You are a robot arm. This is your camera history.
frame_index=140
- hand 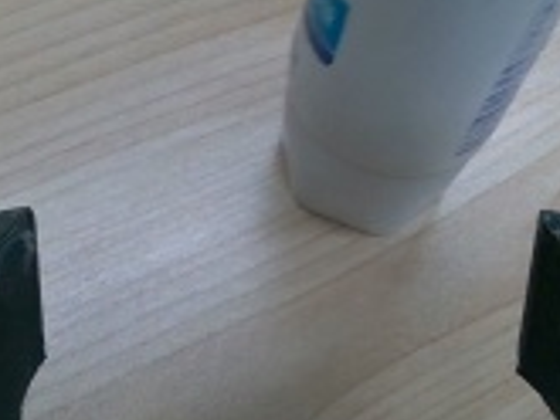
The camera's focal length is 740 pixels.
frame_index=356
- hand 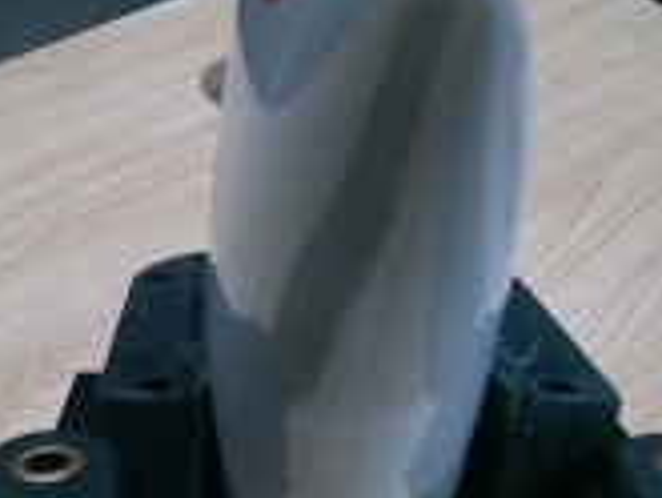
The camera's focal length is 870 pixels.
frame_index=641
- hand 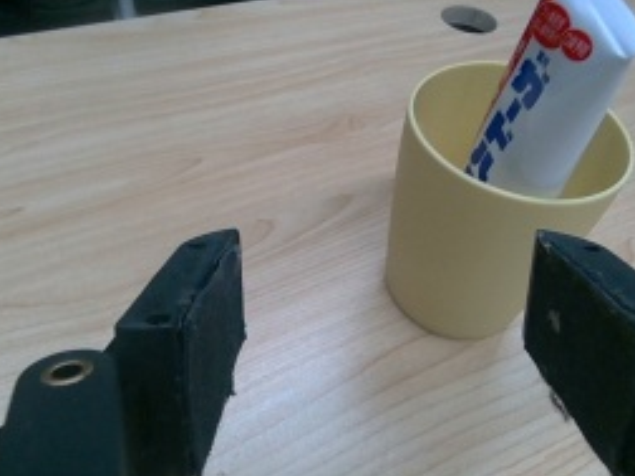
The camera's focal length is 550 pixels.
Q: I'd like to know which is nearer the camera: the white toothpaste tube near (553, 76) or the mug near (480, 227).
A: Should be the white toothpaste tube.
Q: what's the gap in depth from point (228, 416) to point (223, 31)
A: Approximately 20 centimeters.
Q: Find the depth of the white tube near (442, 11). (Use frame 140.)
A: The depth is 10 centimeters.
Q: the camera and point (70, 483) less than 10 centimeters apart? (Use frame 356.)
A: Yes
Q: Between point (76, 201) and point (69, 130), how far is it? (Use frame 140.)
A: They're about 2 centimeters apart.
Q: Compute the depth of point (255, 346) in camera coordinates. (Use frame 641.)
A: Close to 25 centimeters.
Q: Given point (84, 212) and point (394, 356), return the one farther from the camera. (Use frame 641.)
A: It's point (84, 212).
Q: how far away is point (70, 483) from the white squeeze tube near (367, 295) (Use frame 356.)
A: ~3 centimeters
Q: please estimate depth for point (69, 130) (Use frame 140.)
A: I'd say 15 centimeters.
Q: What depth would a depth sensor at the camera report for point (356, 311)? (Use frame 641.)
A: I'd estimate 26 centimeters.
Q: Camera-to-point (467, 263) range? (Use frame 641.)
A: Its depth is about 21 centimeters.
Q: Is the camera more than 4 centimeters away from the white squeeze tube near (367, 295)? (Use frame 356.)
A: Yes
